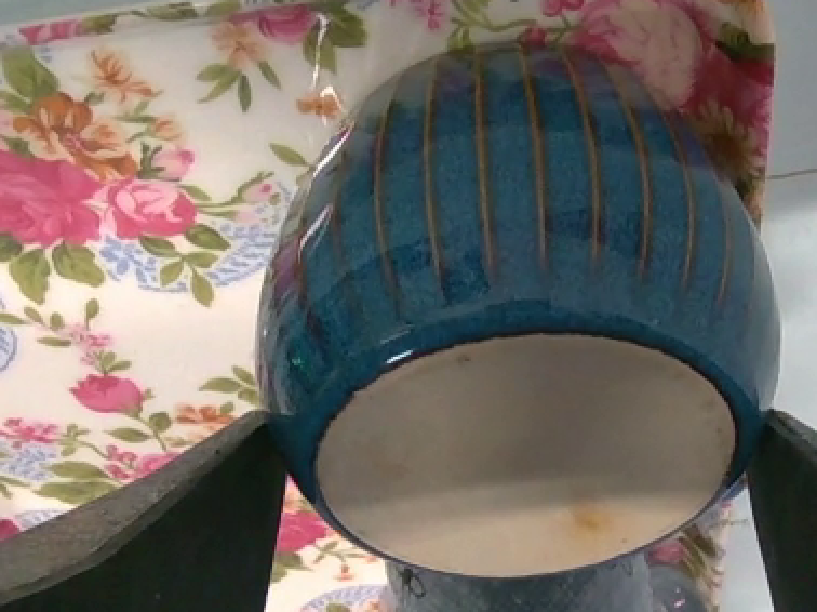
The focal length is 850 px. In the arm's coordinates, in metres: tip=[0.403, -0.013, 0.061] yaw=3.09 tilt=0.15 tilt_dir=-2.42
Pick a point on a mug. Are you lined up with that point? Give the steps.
Mug: pixel (517, 353)
Where the gripper would land: (516, 423)
Offset right in the image ~ -0.001 m
Offset up in the image ~ 0.038 m
Image right, in the arm's axes = (cos(yaw), sin(yaw)) = (cos(3.09), sin(3.09)) = (-0.999, 0.052)
Image up, in the arm's axes = (-sin(yaw), cos(yaw)) = (-0.052, -0.999)
Move = offset right * image right + offset up * image up = -0.001 * (-0.999, 0.052) + 0.038 * (-0.052, -0.999) = (-0.001, -0.038) m
Goal = tip + move = (0.403, -0.013) + (-0.001, -0.038) = (0.402, -0.051) m
Length of the move = sqrt((-0.001)**2 + (-0.038)**2) = 0.038 m
Lined up (within 0.02 m)? 0.038 >= 0.02, so no
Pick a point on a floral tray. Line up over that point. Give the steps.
Floral tray: pixel (55, 197)
Where the gripper would land: (516, 423)
Offset right in the image ~ -0.083 m
Offset up in the image ~ 0.023 m
Image right, in the arm's axes = (cos(yaw), sin(yaw)) = (cos(3.09), sin(3.09)) = (-0.999, 0.052)
Image up, in the arm's axes = (-sin(yaw), cos(yaw)) = (-0.052, -0.999)
Move = offset right * image right + offset up * image up = -0.083 * (-0.999, 0.052) + 0.023 * (-0.052, -0.999) = (0.082, -0.027) m
Goal = tip + move = (0.403, -0.013) + (0.082, -0.027) = (0.485, -0.040) m
Length of the move = sqrt(0.082**2 + (-0.027)**2) = 0.086 m
Lined up before moving (within 0.02 m)? 0.086 >= 0.02, so no
